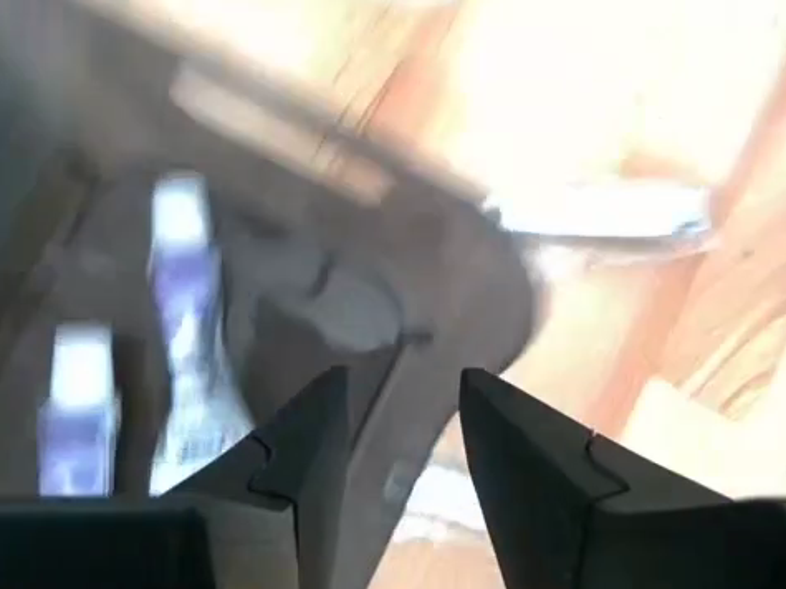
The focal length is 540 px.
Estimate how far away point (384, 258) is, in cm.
19.0
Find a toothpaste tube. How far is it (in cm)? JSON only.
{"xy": [80, 412], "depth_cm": 16.2}
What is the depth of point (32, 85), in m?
0.18
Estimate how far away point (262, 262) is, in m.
0.18
